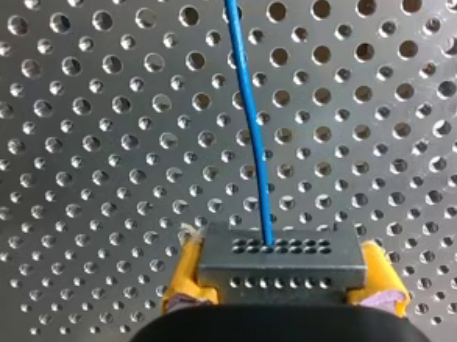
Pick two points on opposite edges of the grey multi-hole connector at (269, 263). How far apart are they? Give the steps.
Actual span ≈ 4.4 cm
Edge pixels: (200, 262), (365, 266)
Span in pixels = sqrt((365 - 200)^2 + (266 - 262)^2) = 165 px
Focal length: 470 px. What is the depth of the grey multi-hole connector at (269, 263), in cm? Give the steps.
Distance = focal length * actual span / span in pixels = 470 * 4.4 / 165 = 12.5 cm
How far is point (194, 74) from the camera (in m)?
0.23
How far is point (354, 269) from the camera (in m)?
0.12
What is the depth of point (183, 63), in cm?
22.5
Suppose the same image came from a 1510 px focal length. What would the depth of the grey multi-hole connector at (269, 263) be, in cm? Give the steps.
Distance = focal length * actual span / span in pixels = 1510 * 4.4 / 165 = 40.3 cm
